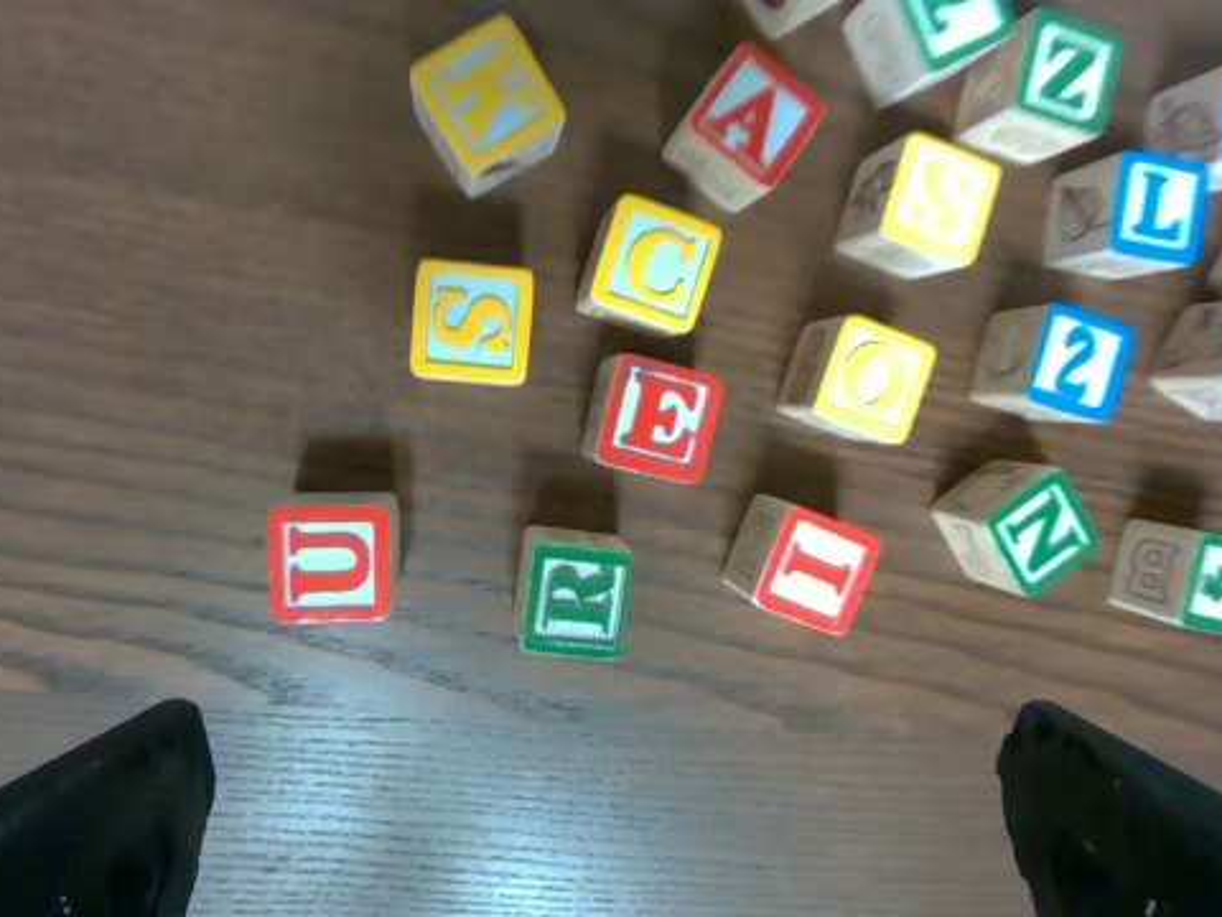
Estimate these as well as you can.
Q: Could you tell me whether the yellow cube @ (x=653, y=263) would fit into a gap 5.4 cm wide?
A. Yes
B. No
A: A. Yes
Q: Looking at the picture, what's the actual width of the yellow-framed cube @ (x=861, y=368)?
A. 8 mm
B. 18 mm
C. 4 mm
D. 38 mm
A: D. 38 mm
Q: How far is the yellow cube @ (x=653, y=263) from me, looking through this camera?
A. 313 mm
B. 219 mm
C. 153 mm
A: B. 219 mm
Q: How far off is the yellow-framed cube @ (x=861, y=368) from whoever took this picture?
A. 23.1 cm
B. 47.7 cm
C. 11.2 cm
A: A. 23.1 cm
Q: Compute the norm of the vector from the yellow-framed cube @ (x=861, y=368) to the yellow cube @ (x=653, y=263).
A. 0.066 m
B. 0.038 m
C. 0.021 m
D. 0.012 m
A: A. 0.066 m
